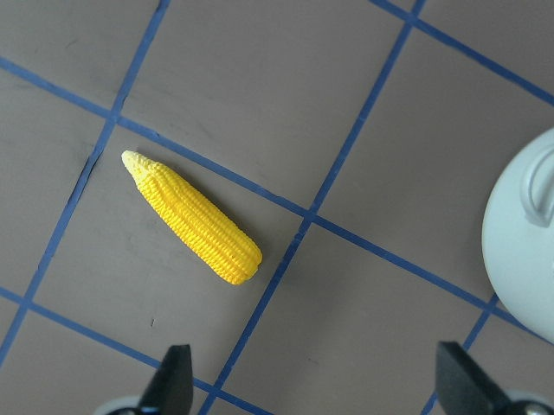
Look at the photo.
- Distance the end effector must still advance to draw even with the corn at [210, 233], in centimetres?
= 24.6
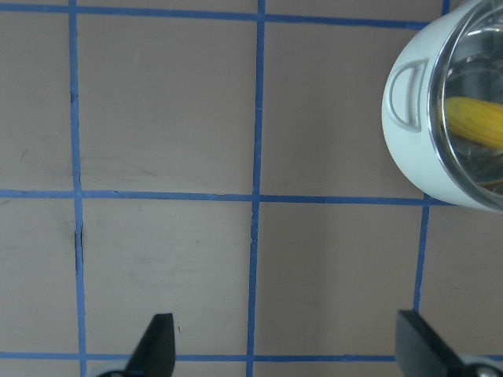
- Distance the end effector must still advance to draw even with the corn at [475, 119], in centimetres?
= 26.7
